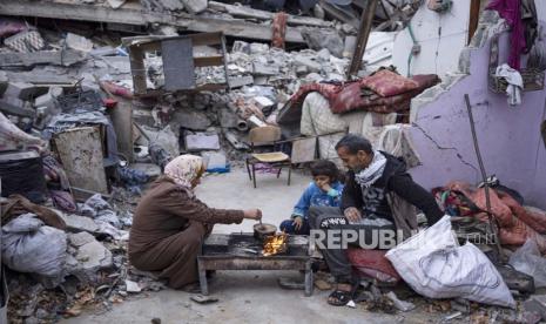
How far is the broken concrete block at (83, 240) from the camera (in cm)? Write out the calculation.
Edges: (68, 243), (96, 239)
True span ~ 28.0 cm
Span in the image = sqrt((96 - 68)**2 + (243 - 239)**2) = 28 px
Focal length ~ 540 px
Distance = focal length * true span / span in the image = 540 * 28.0 / 28 = 540.0 cm
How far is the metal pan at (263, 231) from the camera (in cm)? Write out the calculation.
Edges: (253, 229), (277, 229)
True span ~ 22.2 cm
Span in the image = 277 - 253 = 24 px
Distance = focal length * true span / span in the image = 540 * 22.2 / 24 = 499.5 cm
